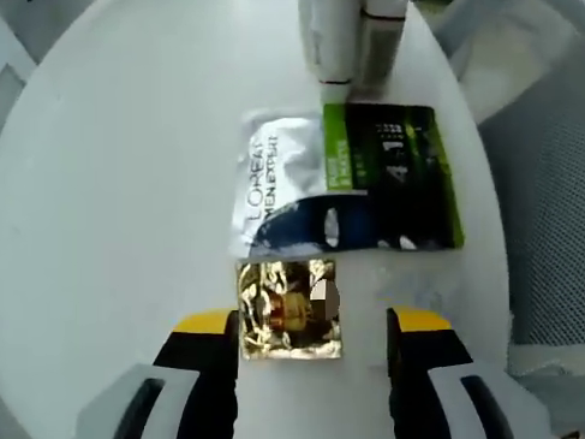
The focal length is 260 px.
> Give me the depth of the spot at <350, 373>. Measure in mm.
roughly 137 millimetres
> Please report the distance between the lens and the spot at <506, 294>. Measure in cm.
roughly 13.4 centimetres
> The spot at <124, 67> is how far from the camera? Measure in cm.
roughly 25.4 centimetres
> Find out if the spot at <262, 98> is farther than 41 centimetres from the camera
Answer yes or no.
no
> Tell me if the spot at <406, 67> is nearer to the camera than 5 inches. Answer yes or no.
no
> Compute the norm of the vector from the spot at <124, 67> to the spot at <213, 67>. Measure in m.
roughly 0.171 metres
